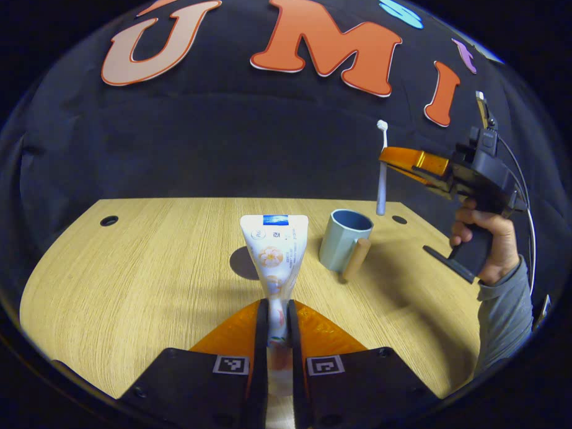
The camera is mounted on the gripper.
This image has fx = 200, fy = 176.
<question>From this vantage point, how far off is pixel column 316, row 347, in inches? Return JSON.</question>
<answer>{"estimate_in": 3.0}</answer>
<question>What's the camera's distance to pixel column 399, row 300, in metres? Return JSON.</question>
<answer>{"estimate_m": 0.255}</answer>
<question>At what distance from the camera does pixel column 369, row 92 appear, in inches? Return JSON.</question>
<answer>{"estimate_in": 15.8}</answer>
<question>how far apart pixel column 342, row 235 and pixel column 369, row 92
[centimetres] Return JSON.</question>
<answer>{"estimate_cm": 44.6}</answer>
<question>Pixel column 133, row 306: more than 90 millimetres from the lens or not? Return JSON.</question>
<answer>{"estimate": true}</answer>
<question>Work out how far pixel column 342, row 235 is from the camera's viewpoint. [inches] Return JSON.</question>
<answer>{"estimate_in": 10.9}</answer>
